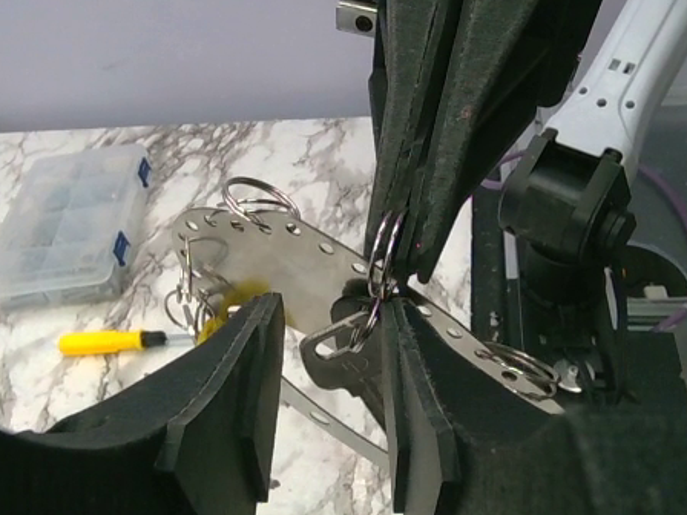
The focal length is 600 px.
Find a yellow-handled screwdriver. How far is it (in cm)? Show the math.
Location: (94, 342)
Opposite edges: (59, 343), (184, 343)
Size in the image = 184 − 59 = 125 px
Actual size ≈ 11.3 cm
Depth = focal length × actual size ÷ size in the image = 600 × 11.3 ÷ 125 = 54.2 cm
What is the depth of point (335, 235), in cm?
60.5
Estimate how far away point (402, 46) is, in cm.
14.0
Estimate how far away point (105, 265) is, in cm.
56.9
